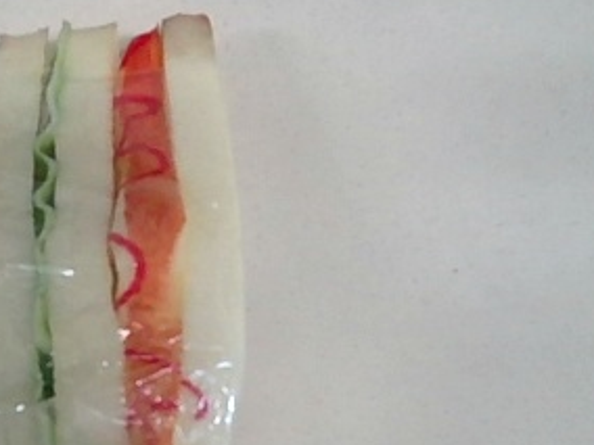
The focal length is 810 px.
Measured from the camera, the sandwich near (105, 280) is twelve centimetres away.
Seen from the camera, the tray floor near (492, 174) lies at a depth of twenty-three centimetres.
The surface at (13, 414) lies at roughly eleven centimetres from the camera.
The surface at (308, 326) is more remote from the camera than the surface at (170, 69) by nine centimetres.
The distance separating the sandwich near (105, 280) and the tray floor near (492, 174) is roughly fourteen centimetres.
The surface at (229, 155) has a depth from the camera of thirteen centimetres.
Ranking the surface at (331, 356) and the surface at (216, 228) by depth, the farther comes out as the surface at (331, 356).
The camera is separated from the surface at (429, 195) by twenty-three centimetres.
